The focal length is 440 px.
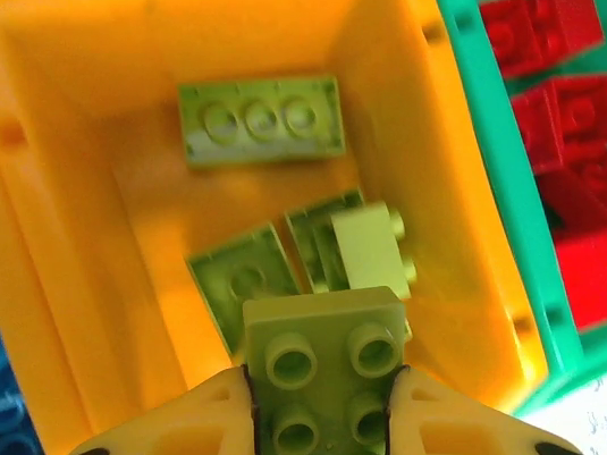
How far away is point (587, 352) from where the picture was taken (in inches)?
6.76

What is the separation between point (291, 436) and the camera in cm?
8.6

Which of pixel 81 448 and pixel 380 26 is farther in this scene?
pixel 380 26

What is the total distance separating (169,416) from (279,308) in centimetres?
2.7

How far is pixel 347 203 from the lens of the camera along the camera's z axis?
17.1 cm

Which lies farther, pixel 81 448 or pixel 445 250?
pixel 445 250

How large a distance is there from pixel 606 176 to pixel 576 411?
0.392 ft

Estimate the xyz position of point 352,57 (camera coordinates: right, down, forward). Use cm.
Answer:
(1.8, -6.1, 15.8)

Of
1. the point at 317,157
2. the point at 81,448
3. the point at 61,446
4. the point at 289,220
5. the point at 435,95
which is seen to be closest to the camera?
the point at 81,448

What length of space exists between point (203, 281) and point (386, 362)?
0.08 metres

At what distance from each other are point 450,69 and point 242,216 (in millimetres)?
100

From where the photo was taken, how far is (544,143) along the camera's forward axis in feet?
0.59

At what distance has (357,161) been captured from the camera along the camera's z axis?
18.8cm

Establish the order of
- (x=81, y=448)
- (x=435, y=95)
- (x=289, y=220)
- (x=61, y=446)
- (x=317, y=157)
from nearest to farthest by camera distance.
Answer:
(x=81, y=448)
(x=61, y=446)
(x=435, y=95)
(x=289, y=220)
(x=317, y=157)

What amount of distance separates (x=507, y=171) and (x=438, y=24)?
0.05 metres

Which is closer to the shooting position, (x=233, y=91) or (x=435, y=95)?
(x=435, y=95)

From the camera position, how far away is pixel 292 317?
81 millimetres

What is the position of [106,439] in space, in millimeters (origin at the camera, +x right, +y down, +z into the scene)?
(-30, 32, 66)

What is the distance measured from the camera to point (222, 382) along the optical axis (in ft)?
0.28

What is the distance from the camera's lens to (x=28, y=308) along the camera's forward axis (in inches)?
4.05

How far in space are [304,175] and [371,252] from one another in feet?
0.21

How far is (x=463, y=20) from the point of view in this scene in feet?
0.41

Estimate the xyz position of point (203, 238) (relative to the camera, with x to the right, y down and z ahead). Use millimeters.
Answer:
(-41, 5, 183)
